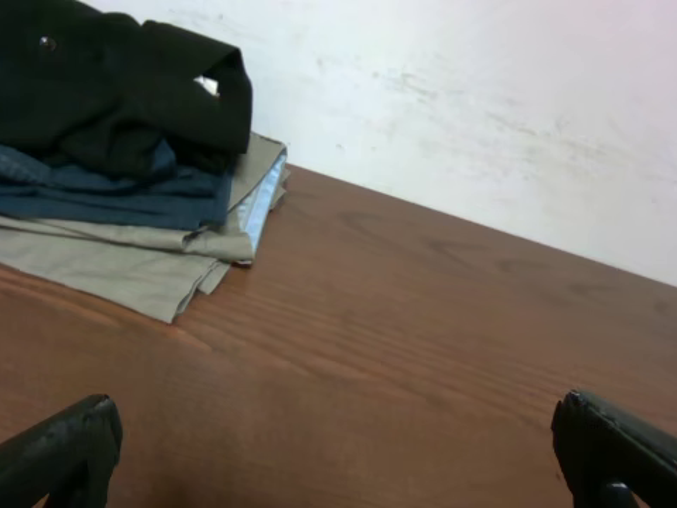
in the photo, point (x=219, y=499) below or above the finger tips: below
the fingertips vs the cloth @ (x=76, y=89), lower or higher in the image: lower
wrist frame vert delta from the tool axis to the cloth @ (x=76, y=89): up 1.3 inches
